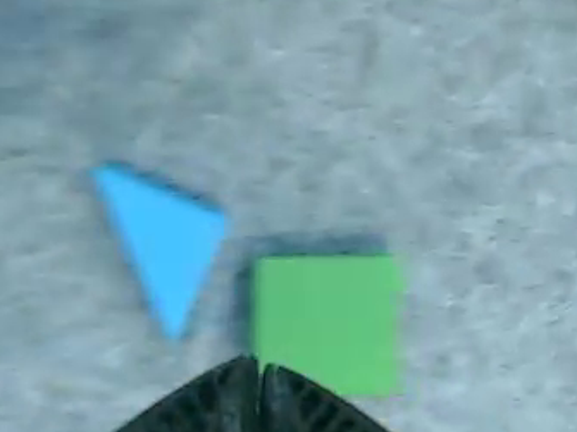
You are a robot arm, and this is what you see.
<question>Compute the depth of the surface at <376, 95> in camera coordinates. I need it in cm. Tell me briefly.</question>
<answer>That's 19.9 cm.</answer>
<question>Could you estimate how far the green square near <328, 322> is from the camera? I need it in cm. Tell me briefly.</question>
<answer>Close to 19.6 cm.</answer>
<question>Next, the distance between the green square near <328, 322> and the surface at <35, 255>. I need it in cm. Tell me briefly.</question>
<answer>Close to 7.8 cm.</answer>
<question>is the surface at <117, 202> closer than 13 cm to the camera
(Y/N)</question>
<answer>N.</answer>
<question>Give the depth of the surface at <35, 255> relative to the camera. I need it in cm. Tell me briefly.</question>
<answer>It's about 20.3 cm away.</answer>
